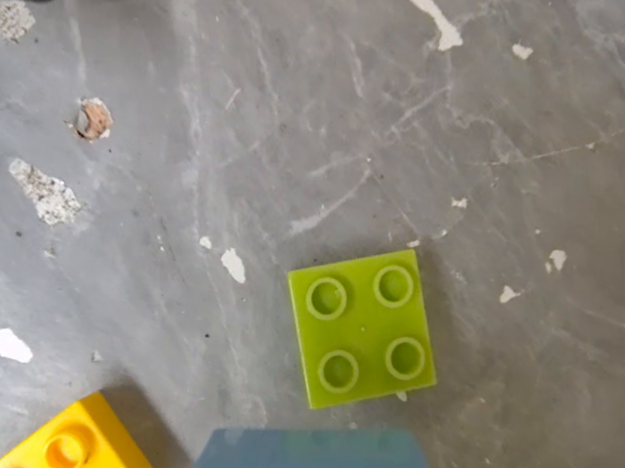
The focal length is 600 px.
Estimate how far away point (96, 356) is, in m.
0.158
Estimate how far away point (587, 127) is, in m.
0.172
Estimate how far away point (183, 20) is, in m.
0.160
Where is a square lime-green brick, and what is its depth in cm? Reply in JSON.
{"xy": [362, 326], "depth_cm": 14.4}
